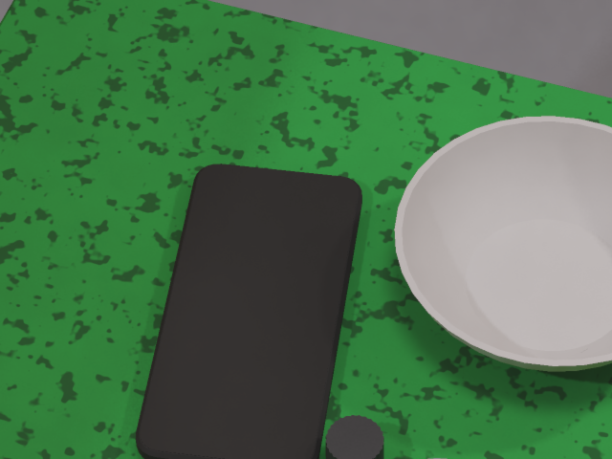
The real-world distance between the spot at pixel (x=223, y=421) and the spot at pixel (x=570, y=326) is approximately 15.2 cm.
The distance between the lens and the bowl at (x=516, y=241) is 97.3 cm.
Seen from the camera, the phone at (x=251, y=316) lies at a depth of 94.5 cm.
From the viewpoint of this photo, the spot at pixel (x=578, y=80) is 213.2 cm away.
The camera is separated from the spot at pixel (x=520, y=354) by 93.0 cm.
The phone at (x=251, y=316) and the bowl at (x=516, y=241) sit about 12.1 cm from each other.
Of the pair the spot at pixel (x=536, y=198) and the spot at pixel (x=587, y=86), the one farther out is the spot at pixel (x=587, y=86).
